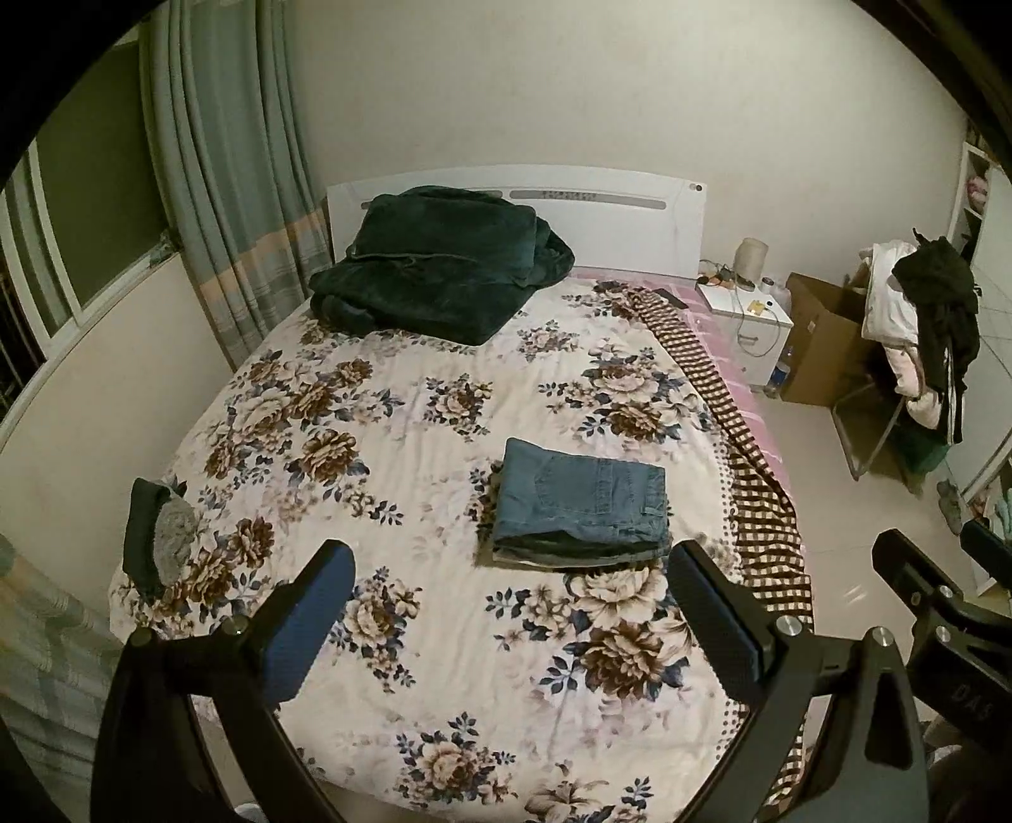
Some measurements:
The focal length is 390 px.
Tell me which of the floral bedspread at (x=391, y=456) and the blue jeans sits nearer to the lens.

blue jeans

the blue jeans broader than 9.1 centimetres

yes

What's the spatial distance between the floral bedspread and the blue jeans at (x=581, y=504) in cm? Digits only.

46.0

